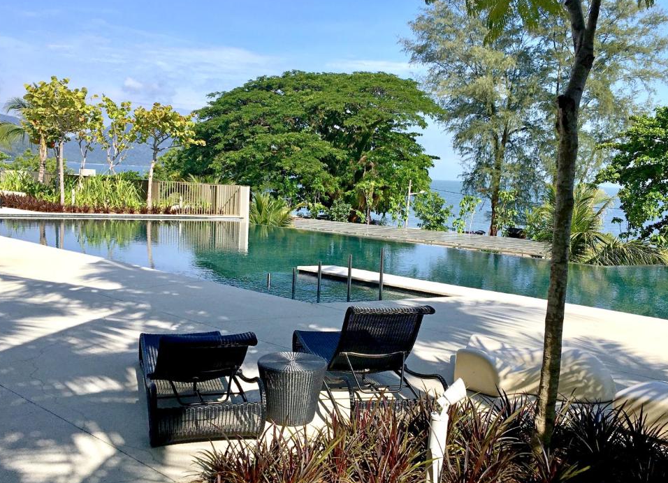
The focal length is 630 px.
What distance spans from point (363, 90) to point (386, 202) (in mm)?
4930

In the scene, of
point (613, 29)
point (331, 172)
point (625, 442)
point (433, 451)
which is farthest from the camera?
point (331, 172)

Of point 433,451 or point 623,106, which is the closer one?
point 433,451

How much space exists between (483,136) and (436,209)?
13.6ft

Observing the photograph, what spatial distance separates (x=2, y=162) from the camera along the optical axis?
35.8 m

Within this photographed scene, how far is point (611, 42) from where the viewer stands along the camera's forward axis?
2352cm

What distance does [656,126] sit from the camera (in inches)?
674

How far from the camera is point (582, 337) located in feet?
22.2

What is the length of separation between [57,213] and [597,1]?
20.4 metres

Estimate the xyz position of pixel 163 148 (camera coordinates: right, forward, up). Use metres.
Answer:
(-7.09, 26.04, 3.88)

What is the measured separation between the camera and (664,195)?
56.8 feet

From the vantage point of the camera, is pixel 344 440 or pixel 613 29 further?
pixel 613 29

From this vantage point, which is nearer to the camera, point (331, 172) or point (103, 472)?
point (103, 472)

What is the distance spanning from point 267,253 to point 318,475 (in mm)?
12772

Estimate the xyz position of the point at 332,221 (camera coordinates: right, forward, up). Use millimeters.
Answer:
(-68, 24170, 766)

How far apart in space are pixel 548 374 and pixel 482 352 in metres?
1.51

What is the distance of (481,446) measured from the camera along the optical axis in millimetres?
2860

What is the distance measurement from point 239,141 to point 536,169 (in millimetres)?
12655

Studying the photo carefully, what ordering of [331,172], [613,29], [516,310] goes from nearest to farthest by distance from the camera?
[516,310] < [613,29] < [331,172]

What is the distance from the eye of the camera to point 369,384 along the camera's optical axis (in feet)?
14.1

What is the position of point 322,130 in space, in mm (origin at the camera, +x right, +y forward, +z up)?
(-519, 28314, 5017)

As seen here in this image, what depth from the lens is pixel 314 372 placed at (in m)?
3.54

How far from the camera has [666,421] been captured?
3.53 metres
